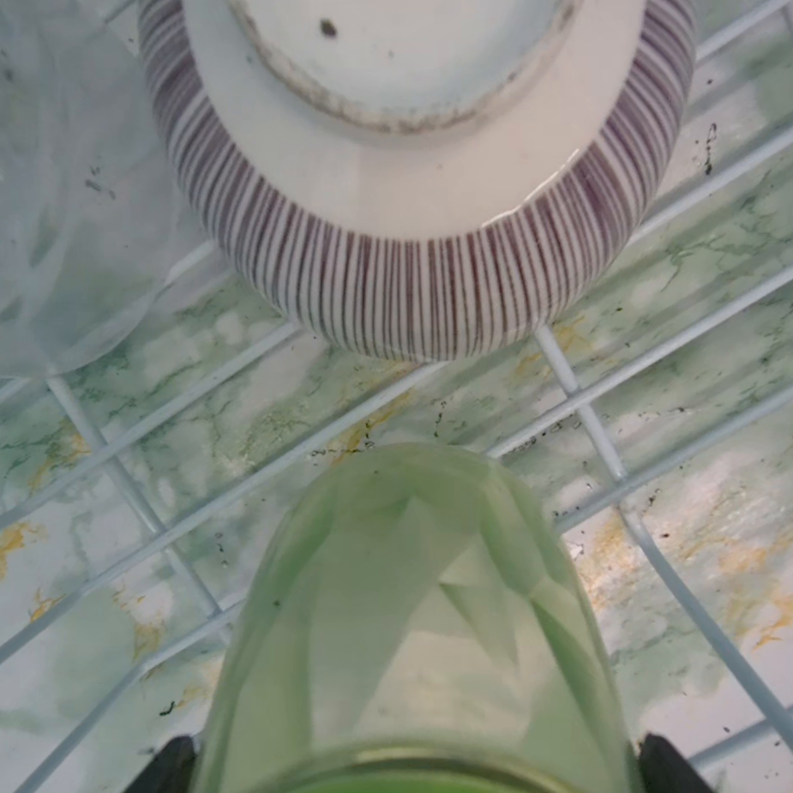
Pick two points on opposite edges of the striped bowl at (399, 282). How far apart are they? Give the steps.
Real size ≈ 8.9 cm
Edges: (171, 159), (667, 159)
Apparent size = 667 - 171 = 496 px
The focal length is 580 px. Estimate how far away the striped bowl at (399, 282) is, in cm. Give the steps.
Depth = focal length × real size / apparent size = 580 × 8.9 / 496 = 10.4 cm
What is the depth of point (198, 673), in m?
0.186
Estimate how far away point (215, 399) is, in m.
0.170
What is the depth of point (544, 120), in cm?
8.5
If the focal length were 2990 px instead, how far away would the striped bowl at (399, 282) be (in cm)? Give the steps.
Depth = focal length × real size / apparent size = 2990 × 8.9 / 496 = 53.7 cm
